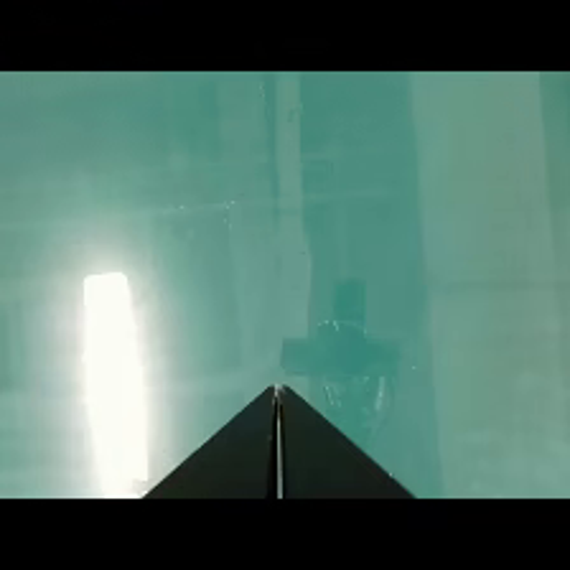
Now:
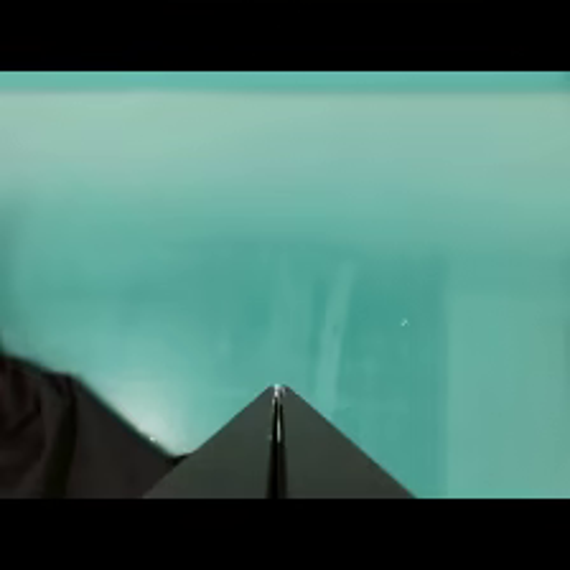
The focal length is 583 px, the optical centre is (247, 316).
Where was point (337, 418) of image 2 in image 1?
[223, 225]
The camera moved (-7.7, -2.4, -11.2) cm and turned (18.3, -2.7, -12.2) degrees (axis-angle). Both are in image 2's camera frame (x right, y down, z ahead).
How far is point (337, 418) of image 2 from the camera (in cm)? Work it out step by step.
In image 1: (223, 225)
Lens distortion: small
With the camera's turn undone = (223, 225) rotated by (-18.3, 2.7, 12.2) degrees = (250, 411)
Disparity in x = 250 - 337 = -87 px
Pixels from centre = 250 - 247 = 3 px
Depth = (focal length * move right - pixels from centre * move ahead) / disparity = (583 * (-7.7) - 3 * (-11.2)) / (-87) = (-4489.1 - (-33.6)) / (-87) = -4455.5 / (-87) = 51.2 cm
